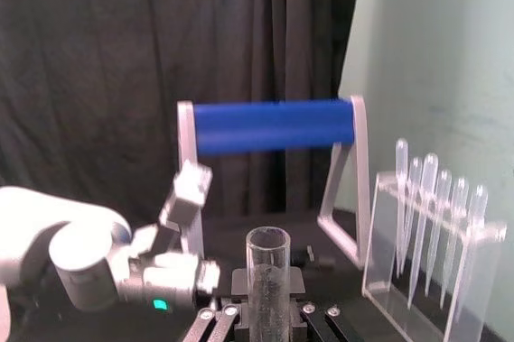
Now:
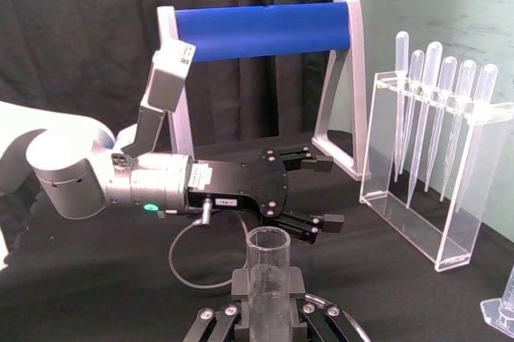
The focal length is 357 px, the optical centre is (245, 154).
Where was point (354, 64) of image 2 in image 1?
[358, 159]
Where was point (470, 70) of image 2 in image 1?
[463, 191]
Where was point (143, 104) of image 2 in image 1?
[162, 220]
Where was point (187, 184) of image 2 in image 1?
[196, 284]
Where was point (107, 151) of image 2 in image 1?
[124, 249]
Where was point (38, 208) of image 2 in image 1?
[48, 282]
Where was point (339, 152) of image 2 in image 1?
[343, 236]
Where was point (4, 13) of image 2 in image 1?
[35, 78]
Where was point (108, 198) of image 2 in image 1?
[121, 294]
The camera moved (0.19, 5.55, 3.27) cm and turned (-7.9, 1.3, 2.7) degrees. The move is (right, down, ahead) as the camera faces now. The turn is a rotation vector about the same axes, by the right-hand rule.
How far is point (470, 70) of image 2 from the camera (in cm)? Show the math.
Same point in image 1: (463, 191)
Lens distortion: small
With the camera's turn undone = (463, 191) rotated by (7.9, -1.3, -2.7) degrees = (452, 132)
Shift in y = 132 - 70 = 62 px
Pixels from centre = 132 - 154 = -22 px
Depth = (focal length * move down - pixels from centre * move ahead) / shift = (357 * 5.55 - (-22) * 3.27) / 62 = (1981.35 - (-71.94)) / 62 = 2053.29 / 62 = 33.1 cm
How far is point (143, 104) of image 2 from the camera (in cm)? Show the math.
Same point in image 1: (162, 220)
Lens distortion: small
With the camera's turn undone = (162, 220) rotated by (7.9, -1.3, -2.7) degrees = (157, 174)
Shift in y = 174 - 104 = 70 px
Pixels from centre = 174 - 154 = 20 px
Depth = (focal length * move down - pixels from centre * move ahead) / shift = (357 * 5.55 - 20 * 3.27) / 70 = (1981.35 - 65.4) / 70 = 1915.95 / 70 = 27.4 cm
